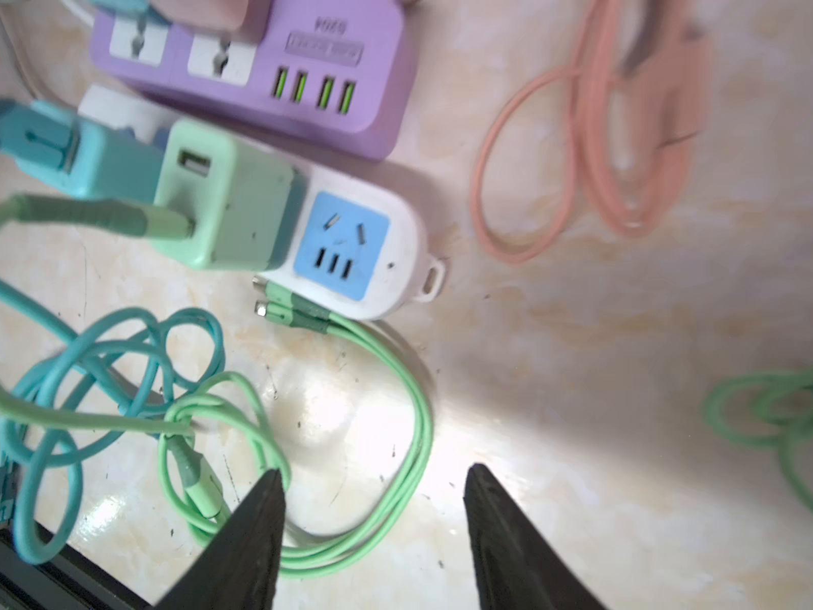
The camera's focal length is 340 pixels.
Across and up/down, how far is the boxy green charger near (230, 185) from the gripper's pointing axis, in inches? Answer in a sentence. Aligning the claw with the boxy green charger near (230, 185) in the tool frame takes 1.6 inches to the left and 2.7 inches up.
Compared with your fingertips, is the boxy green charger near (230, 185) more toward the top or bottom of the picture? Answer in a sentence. The boxy green charger near (230, 185) is closer to the top edge than the fingertips.
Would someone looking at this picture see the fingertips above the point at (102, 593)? Yes.
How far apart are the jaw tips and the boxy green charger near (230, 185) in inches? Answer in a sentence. The Euclidean distance from the gripper fingertips to the boxy green charger near (230, 185) is 3.6 inches.
